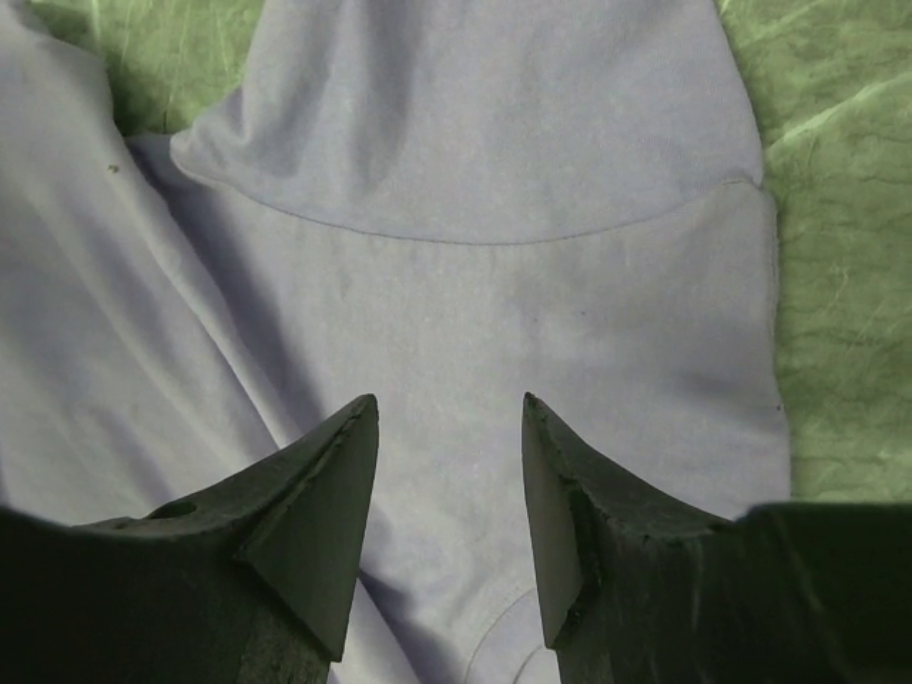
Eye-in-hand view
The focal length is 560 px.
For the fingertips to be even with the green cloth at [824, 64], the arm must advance three inches.
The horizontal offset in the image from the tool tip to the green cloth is four inches right.
